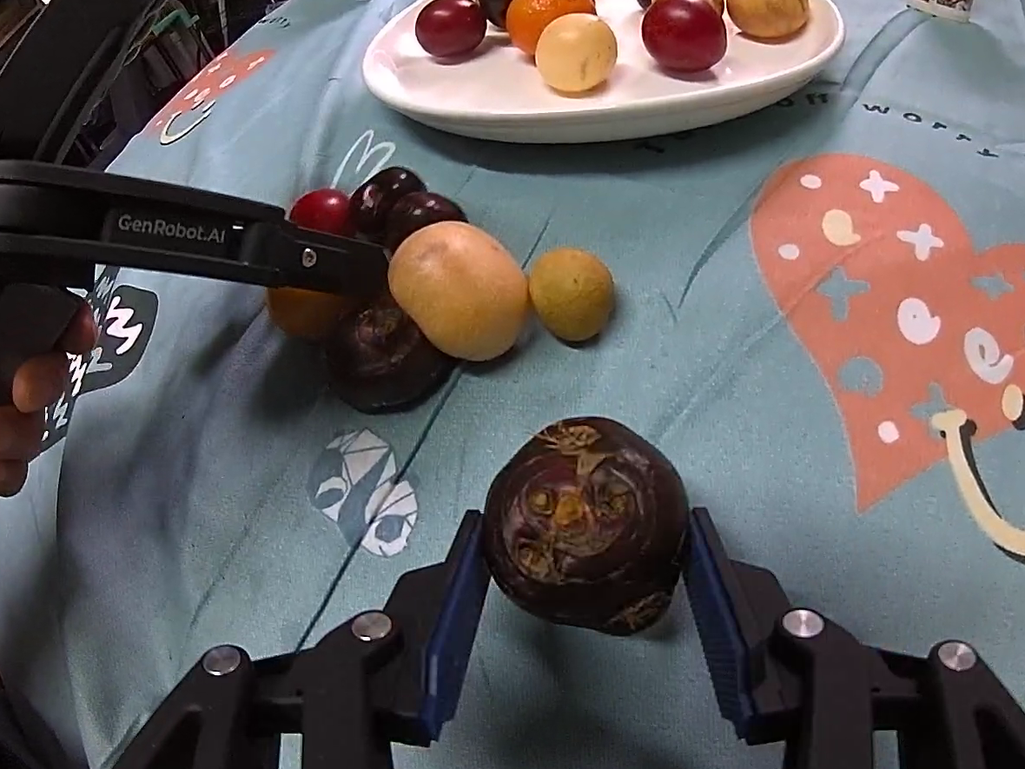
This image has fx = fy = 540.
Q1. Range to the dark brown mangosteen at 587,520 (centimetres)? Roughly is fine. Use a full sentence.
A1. The z-distance from the camera to the dark brown mangosteen at 587,520 is 10 centimetres.

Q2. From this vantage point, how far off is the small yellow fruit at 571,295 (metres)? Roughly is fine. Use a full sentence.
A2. From where the picture was taken, the small yellow fruit at 571,295 is about 0.15 metres away.

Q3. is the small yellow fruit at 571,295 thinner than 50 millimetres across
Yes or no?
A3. Yes.

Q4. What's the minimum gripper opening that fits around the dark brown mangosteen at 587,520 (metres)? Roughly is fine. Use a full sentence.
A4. Measured across, the dark brown mangosteen at 587,520 comes to 0.04 metres.

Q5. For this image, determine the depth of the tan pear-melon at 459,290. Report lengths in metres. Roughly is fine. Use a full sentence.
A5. The depth of the tan pear-melon at 459,290 is 0.14 metres.

